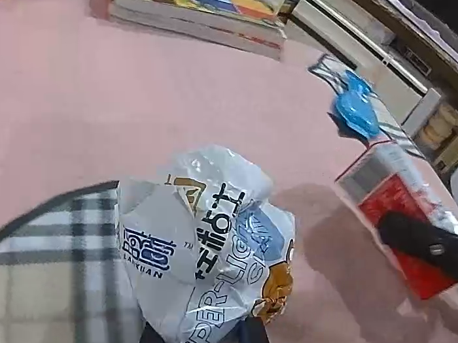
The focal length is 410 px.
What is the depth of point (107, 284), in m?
0.154
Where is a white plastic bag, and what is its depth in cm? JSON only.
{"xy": [206, 251], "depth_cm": 11.3}
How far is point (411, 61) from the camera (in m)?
1.201
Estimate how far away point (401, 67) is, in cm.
114.5
